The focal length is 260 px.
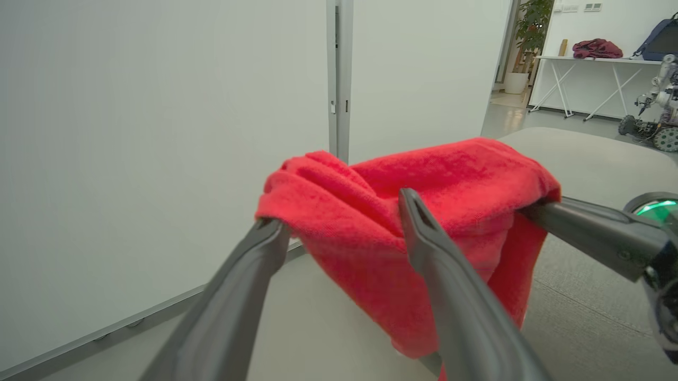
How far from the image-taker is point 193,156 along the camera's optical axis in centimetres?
55.0

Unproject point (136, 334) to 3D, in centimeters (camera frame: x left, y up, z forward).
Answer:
(49.8, -37.5, 60.7)

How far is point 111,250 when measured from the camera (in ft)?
1.66

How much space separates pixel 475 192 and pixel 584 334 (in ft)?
1.22

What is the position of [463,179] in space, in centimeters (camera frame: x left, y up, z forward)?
(-6.2, 0.2, 12.9)

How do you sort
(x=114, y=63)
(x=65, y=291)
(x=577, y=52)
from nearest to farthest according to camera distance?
(x=114, y=63) → (x=65, y=291) → (x=577, y=52)

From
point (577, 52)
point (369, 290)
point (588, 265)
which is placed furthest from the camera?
point (577, 52)

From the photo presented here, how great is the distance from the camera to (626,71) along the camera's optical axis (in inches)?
107.06

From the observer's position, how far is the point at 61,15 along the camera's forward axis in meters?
0.35

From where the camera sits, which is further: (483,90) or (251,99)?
(483,90)

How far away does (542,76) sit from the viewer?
11.063 feet

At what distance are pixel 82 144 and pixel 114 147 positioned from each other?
1.74 inches

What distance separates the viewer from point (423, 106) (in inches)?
39.58

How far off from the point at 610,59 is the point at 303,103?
3.89 m

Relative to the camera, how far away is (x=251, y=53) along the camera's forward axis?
21.76 inches

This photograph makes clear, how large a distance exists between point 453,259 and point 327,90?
0.70m

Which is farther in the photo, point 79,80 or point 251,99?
point 251,99

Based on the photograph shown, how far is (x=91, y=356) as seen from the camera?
1.808 ft

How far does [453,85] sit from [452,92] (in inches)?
1.11

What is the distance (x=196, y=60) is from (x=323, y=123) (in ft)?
1.14

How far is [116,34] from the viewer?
0.41 m

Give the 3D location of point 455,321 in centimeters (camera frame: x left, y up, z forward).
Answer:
(-2.8, -3.3, 6.1)

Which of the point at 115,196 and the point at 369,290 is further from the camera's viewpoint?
the point at 115,196
